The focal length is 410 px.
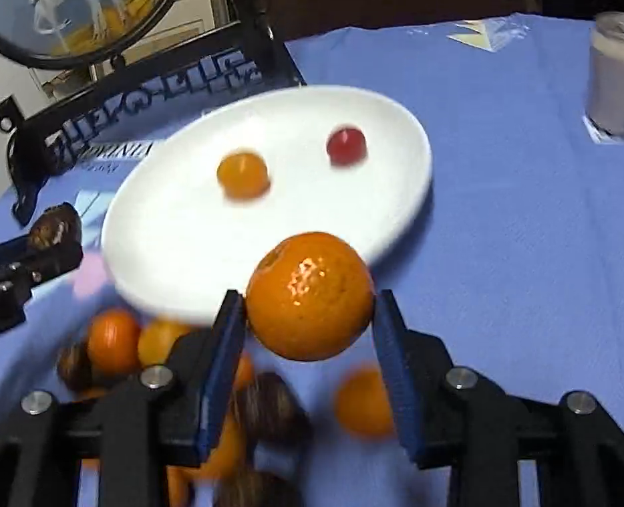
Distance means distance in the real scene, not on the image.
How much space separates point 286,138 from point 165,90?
18.6 centimetres

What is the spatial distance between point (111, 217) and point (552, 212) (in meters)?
0.331

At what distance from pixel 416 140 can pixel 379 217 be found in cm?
6.3

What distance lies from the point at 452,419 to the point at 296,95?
0.350 m

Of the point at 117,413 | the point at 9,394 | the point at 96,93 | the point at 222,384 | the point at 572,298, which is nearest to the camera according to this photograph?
the point at 117,413

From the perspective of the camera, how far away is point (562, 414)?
0.066 metres

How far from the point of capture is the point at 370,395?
0.563 ft

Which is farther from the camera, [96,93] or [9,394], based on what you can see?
[96,93]

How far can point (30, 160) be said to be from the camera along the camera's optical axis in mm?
432

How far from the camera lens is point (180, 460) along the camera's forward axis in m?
0.067

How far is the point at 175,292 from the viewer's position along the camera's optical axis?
0.868 ft

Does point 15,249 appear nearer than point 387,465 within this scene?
No

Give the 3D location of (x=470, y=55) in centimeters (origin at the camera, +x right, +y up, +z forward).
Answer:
(18.0, 21.6, 39.6)

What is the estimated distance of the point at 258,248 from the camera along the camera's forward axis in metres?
0.284

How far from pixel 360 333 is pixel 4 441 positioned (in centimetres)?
9.8

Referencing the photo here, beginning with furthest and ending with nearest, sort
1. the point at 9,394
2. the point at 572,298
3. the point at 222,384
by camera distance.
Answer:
the point at 9,394 > the point at 572,298 > the point at 222,384

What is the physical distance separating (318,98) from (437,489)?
12.77 inches

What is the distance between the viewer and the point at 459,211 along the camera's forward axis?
0.265 metres

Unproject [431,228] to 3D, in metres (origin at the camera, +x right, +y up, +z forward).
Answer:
(0.079, 0.015, 0.263)

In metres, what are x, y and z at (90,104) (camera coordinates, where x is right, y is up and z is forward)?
(-0.267, 0.170, 0.415)

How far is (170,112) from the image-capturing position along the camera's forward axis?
465 mm

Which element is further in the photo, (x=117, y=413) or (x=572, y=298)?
(x=572, y=298)

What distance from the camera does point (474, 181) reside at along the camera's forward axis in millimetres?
278
